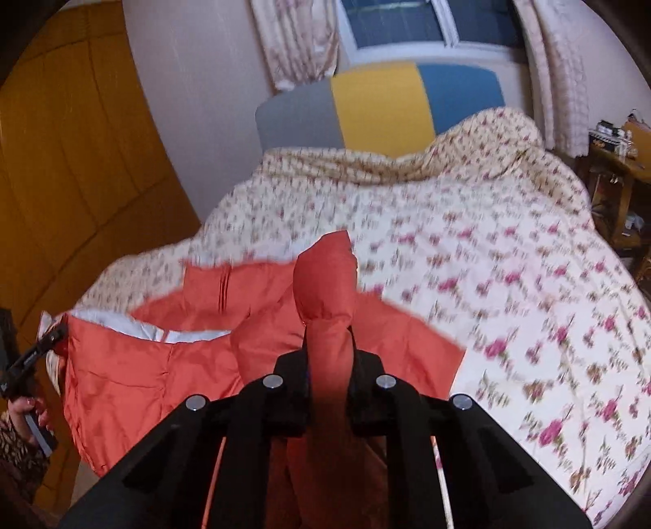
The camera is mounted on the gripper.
**Question:** Depth check: is the surface at (328, 284) in front of the headboard at pixel (379, 106) from the camera's point of view?
Options: Yes | No
**Answer:** Yes

**Question:** Depth check: is the surface at (129, 293) in front of the surface at (458, 293) from the camera's point of view?
Options: No | Yes
**Answer:** No

**Question:** Depth check: is the surface at (481, 371) in front of the surface at (295, 73) from the camera's point of view?
Options: No | Yes
**Answer:** Yes

**Question:** What is the depth value of the surface at (437, 108)?
Options: 77.0 cm | 34.9 cm | 114.3 cm | 51.8 cm
**Answer:** 77.0 cm

**Question:** distance camera the surface at (400, 120)
Options: 45.9 cm | 149.6 cm | 82.8 cm
**Answer:** 82.8 cm

**Question:** What's the straight distance from the headboard at pixel (379, 106) over to the surface at (295, 73)?
Options: 93.4 cm | 47.3 cm | 23.9 cm | 184.7 cm
**Answer:** 47.3 cm

